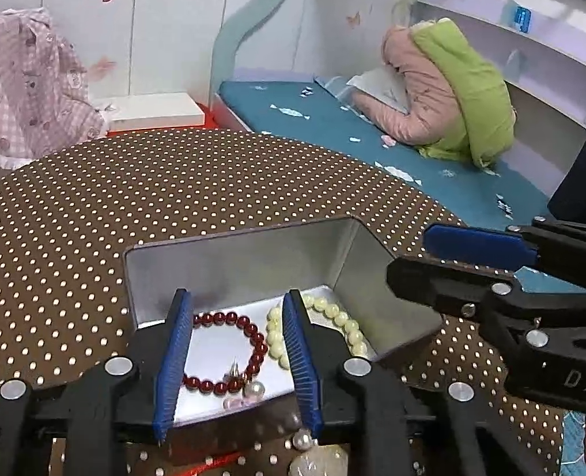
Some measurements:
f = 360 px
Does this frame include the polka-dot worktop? Yes.
